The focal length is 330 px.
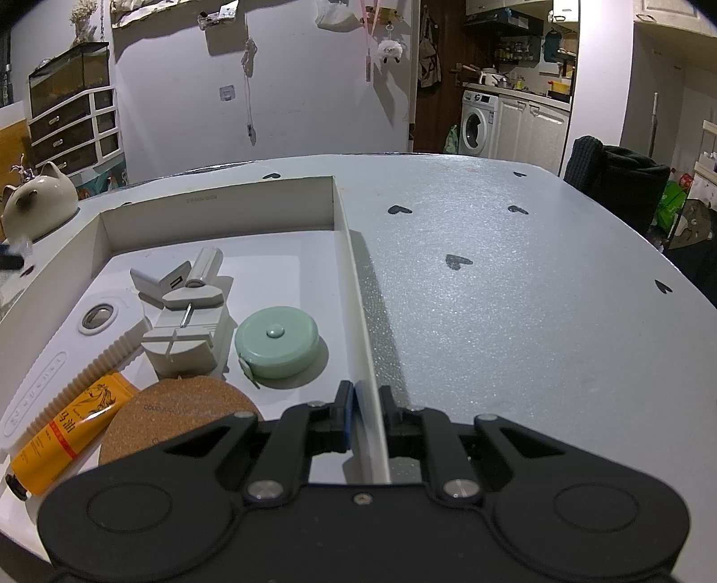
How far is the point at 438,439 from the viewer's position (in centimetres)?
7.3

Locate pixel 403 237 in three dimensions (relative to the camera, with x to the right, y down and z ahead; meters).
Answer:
(0.036, -0.072, 0.319)

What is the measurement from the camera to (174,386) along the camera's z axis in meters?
0.16

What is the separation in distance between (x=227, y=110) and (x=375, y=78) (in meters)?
0.56

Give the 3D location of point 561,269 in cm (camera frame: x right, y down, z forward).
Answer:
(19.1, -4.1, 28.5)

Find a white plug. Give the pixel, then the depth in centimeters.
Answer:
(159, 280), 21.5 centimeters

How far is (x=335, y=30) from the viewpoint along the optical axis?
34.03 inches

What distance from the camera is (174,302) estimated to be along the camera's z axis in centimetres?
20.1

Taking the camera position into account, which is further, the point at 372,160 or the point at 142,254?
the point at 372,160

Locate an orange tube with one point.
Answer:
(67,435)

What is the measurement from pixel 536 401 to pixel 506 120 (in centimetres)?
267.5

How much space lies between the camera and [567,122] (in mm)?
1493

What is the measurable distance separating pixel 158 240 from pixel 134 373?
0.20 m

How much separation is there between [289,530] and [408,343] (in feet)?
0.57

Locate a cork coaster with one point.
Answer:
(179, 413)

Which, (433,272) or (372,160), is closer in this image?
(433,272)

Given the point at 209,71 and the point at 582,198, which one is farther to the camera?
the point at 209,71

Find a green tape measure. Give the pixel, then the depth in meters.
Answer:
(277,341), 0.188 meters

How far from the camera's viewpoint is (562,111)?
1.51m

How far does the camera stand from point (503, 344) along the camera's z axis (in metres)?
0.21

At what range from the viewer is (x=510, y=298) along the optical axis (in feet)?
0.82
